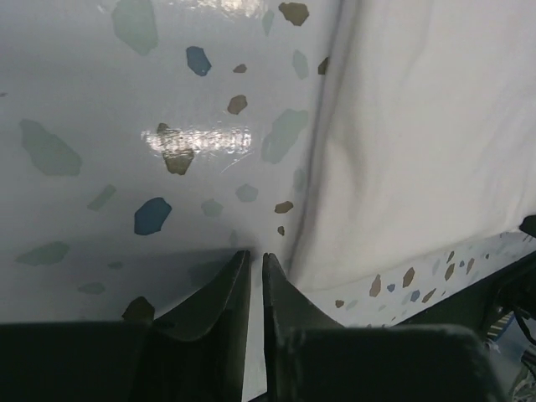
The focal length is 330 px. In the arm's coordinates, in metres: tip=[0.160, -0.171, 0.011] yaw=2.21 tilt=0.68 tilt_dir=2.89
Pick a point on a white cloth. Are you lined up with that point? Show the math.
White cloth: at (425, 152)
Where the gripper would land if it went straight down: (255, 257)
Gap right in the picture ≈ 0.115 m
Gap up in the picture ≈ 0.033 m
Picture right, in the arm's axes = (cos(yaw), sin(yaw)) = (cos(2.21), sin(2.21)) = (-0.597, 0.803)
Picture up, in the arm's axes = (-sin(yaw), cos(yaw)) = (-0.803, -0.597)
Move = gap right × picture right + gap up × picture up = 0.115 × (-0.597, 0.803) + 0.033 × (-0.803, -0.597) = (-0.095, 0.073) m
Target = tip + move = (0.160, -0.171) + (-0.095, 0.073) = (0.065, -0.098) m
Distance to move = √((-0.095)² + 0.073²) = 0.120 m
Lined up (within 0.02 m)? 0.120 ≥ 0.02, so no
